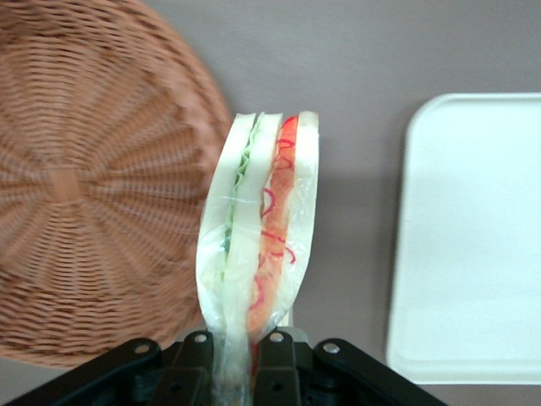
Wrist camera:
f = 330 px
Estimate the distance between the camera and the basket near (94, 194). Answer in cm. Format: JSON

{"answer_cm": 26.7}

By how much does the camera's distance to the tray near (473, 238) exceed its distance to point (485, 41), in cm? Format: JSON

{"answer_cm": 3.8}

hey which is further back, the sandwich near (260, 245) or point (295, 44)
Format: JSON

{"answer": "point (295, 44)"}

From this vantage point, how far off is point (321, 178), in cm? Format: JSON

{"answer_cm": 27.7}

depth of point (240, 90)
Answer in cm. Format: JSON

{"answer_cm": 26.0}

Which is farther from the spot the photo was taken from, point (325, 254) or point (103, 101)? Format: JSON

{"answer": "point (325, 254)"}

